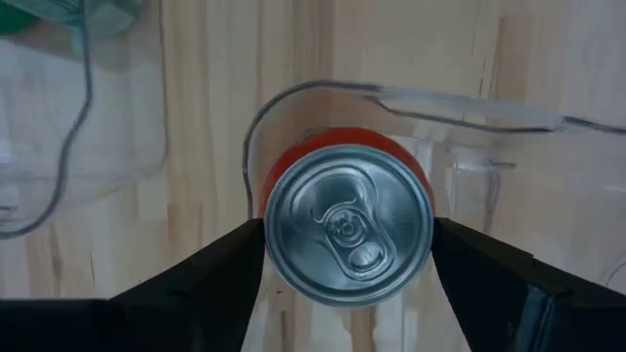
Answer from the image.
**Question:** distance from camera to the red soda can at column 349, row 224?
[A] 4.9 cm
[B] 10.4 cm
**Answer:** B

